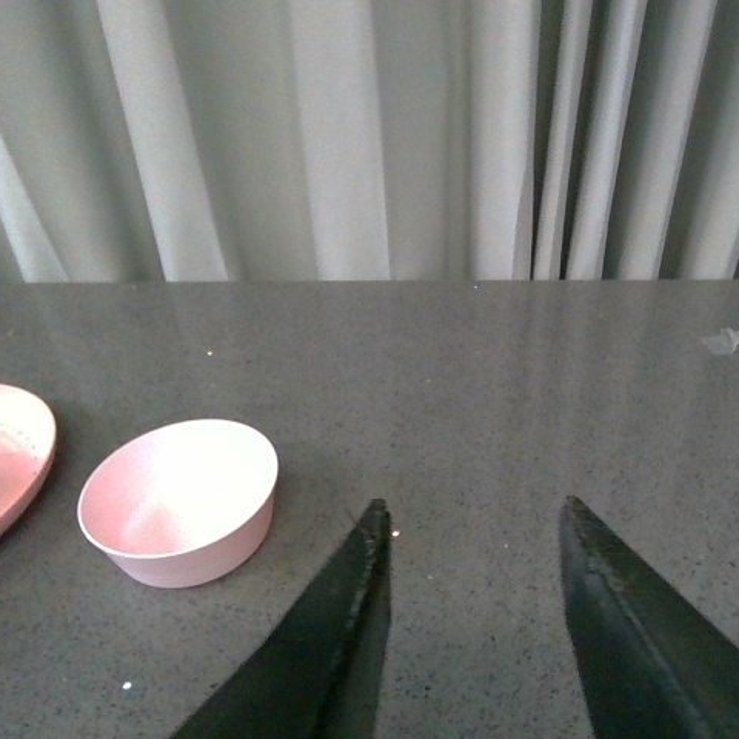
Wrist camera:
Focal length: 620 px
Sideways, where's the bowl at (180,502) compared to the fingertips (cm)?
left 17.6
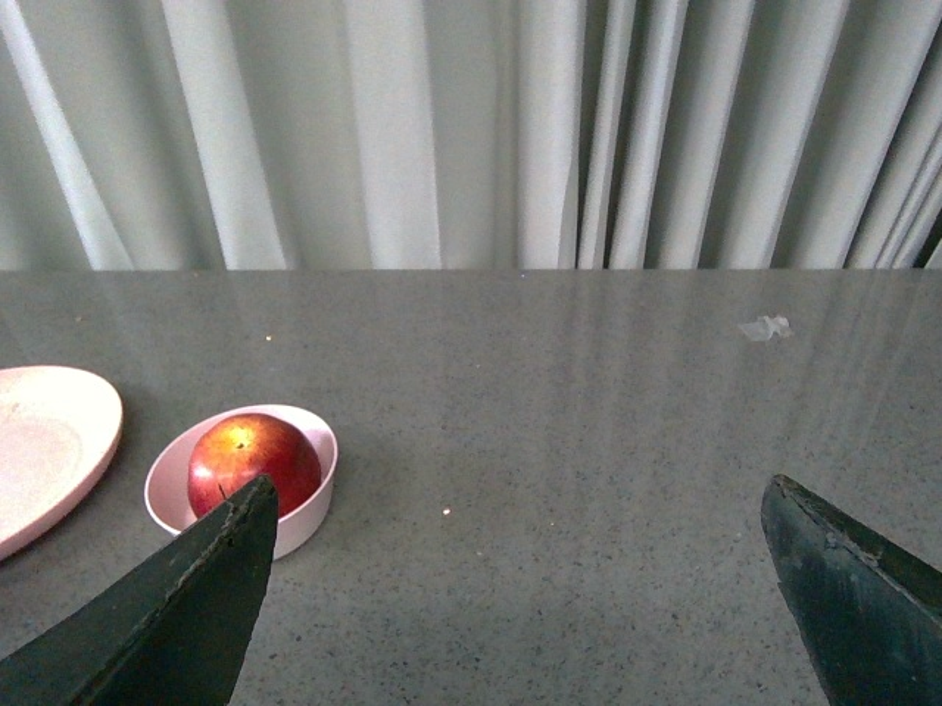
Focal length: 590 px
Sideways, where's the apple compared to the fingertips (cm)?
left 13.5
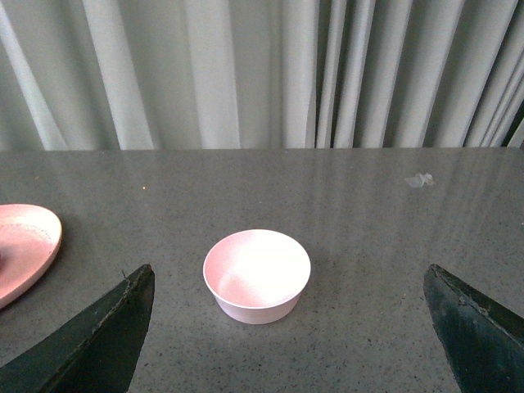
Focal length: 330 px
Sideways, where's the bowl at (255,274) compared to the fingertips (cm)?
left 1.7
